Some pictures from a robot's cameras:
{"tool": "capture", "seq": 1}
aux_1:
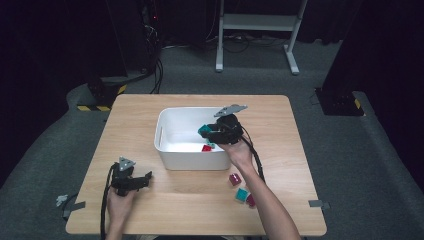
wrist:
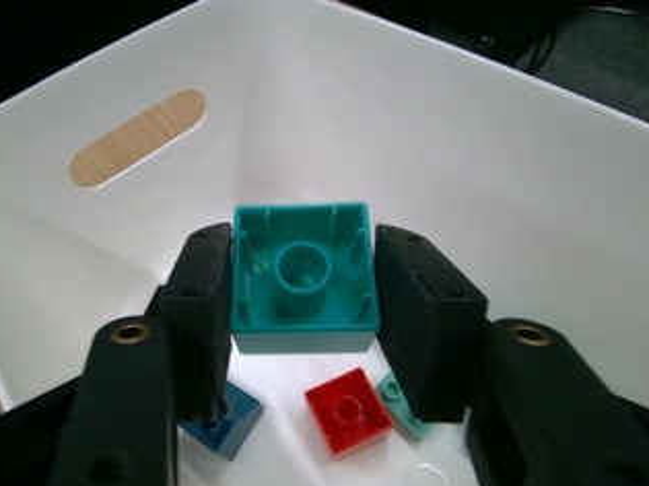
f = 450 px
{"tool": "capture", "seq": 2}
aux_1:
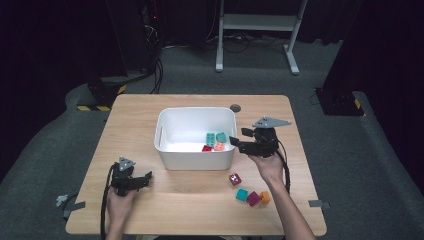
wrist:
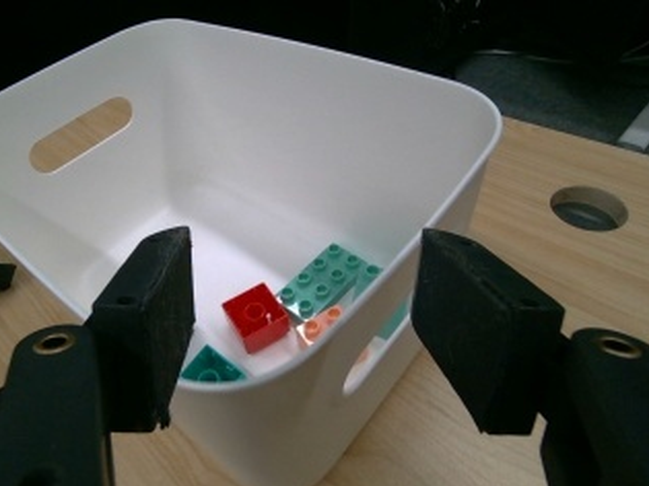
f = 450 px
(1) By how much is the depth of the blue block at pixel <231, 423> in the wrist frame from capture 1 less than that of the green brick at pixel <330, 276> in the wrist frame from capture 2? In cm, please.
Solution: 8.4 cm.
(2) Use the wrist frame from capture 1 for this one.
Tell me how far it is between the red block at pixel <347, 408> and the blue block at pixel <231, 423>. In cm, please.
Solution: 5.6 cm.
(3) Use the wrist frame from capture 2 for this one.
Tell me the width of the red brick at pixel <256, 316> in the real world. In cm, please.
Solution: 3.4 cm.
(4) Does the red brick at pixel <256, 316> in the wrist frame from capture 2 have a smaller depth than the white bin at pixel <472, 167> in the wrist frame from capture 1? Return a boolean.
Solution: False
